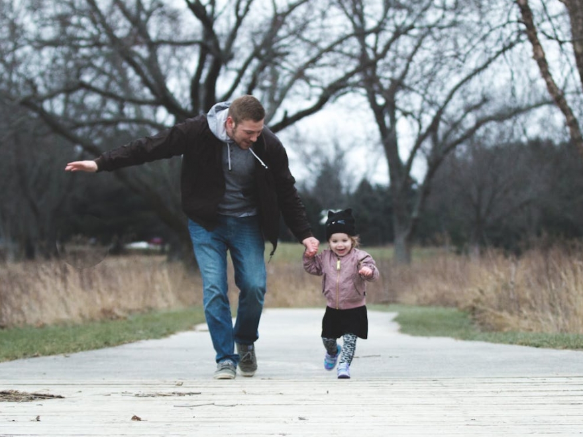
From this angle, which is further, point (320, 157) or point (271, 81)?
point (320, 157)

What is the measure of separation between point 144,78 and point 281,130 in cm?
417

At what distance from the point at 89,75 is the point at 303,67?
816 cm

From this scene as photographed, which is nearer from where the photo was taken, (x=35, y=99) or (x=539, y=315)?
(x=539, y=315)

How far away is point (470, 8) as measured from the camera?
52.1 ft

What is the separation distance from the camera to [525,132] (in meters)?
13.9

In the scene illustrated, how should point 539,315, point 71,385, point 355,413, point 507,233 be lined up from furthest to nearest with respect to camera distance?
1. point 507,233
2. point 539,315
3. point 71,385
4. point 355,413

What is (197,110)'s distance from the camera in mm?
25668

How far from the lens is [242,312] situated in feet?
20.6

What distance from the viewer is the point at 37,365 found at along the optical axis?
724 cm

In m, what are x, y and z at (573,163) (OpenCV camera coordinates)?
(10.47, -2.05, 33.34)

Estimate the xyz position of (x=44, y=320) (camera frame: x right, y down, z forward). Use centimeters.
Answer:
(-353, 147, 1275)

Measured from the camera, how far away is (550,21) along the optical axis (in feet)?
38.2

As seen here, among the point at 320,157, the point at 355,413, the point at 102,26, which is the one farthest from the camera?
the point at 320,157

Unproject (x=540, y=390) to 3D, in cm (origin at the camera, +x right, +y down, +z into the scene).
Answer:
(139, 96, 501)

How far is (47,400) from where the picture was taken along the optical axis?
15.9 feet

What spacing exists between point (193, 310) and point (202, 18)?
927 cm

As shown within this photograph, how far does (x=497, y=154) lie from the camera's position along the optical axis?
3424 centimetres

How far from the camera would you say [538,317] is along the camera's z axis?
1135 centimetres

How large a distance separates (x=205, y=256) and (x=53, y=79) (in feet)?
63.6

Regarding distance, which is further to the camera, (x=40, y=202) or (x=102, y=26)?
(x=40, y=202)

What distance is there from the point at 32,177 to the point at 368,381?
3748cm

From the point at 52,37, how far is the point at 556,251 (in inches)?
554
